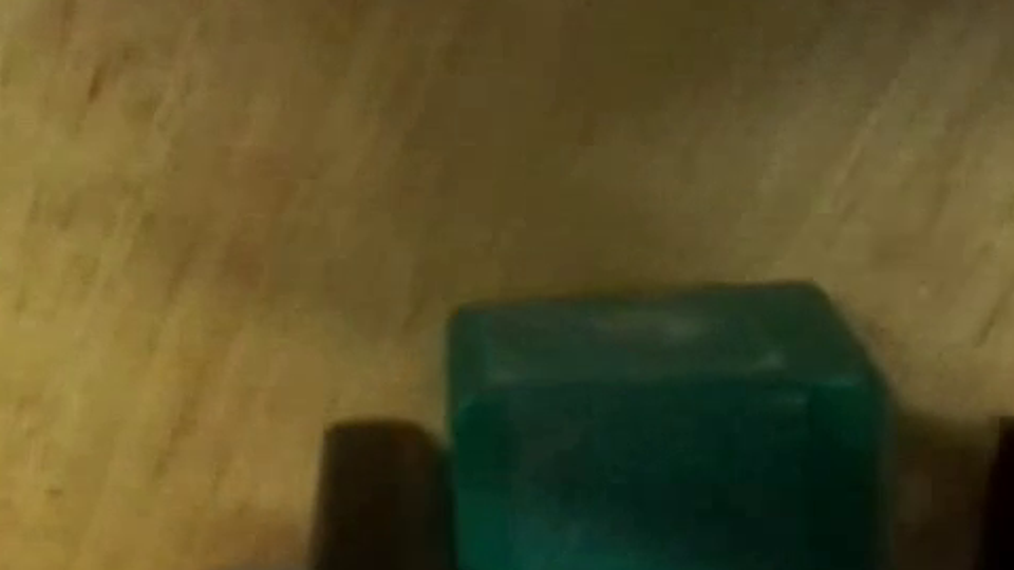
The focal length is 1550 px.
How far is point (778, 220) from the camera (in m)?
0.163
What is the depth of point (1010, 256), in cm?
16.4
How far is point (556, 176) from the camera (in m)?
0.163
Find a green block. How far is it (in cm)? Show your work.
Position in the image: (664, 419)
Endpoints: (455, 548), (883, 523)
Size in pixels = √((883 - 455)² + (548 - 523)²) = 429 px
Real size ≈ 4.0 cm
Depth = focal length × real size / size in pixels = 1550 × 4.0 / 429 = 14.5 cm
